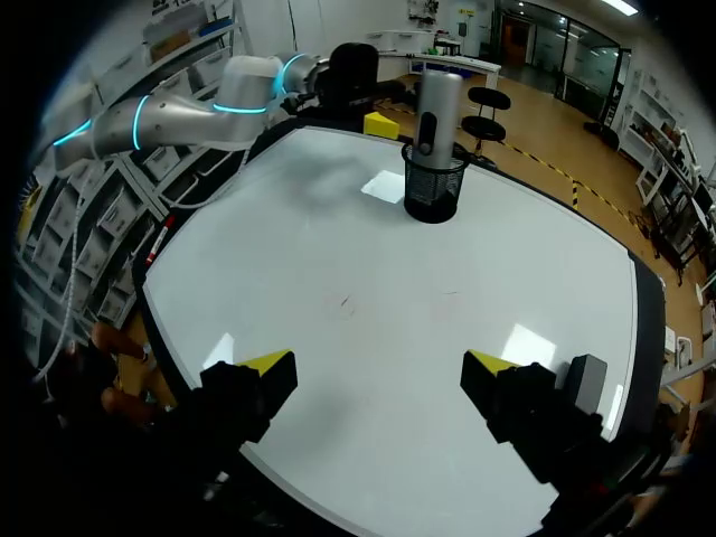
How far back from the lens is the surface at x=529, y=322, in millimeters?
About 239 millimeters.

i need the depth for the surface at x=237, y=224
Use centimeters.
Approximately 37.0 centimeters.

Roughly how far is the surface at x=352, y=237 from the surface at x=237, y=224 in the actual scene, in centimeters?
Around 22.5 centimeters, point to point.

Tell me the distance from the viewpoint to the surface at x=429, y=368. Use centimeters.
Maybe 23.0 centimeters.

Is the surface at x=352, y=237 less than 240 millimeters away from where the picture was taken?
nope

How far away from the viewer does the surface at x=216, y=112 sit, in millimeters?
I'd say 263 millimeters.

